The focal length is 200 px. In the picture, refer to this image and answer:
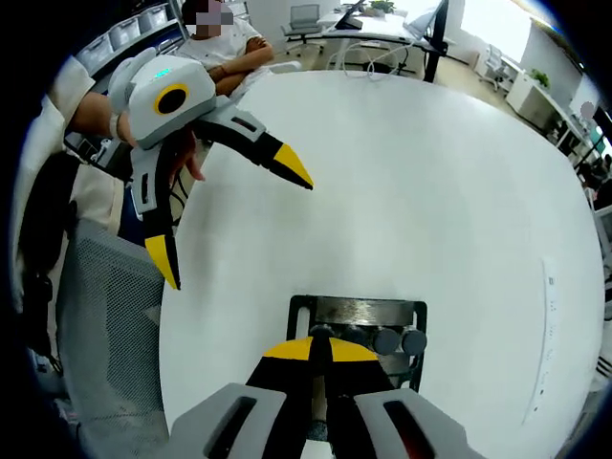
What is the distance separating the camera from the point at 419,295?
0.620 ft

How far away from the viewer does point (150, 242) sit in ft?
0.413

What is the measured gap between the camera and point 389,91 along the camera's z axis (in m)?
0.321

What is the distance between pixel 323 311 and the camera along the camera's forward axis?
152 mm

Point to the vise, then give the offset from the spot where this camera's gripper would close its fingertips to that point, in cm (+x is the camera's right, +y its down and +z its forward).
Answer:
[360,312], offset (3.1, -0.7, 2.6)

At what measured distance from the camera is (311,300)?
19.4 centimetres

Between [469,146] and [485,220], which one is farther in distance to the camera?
[469,146]

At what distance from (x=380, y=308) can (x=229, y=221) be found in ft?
0.656

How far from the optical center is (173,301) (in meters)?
0.209

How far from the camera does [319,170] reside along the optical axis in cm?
25.2

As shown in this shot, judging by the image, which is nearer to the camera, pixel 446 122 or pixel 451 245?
pixel 451 245

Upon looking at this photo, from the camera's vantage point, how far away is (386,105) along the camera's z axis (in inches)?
11.79

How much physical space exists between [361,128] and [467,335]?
1.052 feet

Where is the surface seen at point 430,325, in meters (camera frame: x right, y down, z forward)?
(0.120, 0.087, 0.176)

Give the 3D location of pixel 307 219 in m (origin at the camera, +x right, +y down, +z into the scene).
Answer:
(-0.010, -0.026, 0.230)

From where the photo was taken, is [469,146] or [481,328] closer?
[481,328]

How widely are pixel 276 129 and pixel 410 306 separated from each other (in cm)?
31.2

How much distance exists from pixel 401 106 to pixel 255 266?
1.224ft
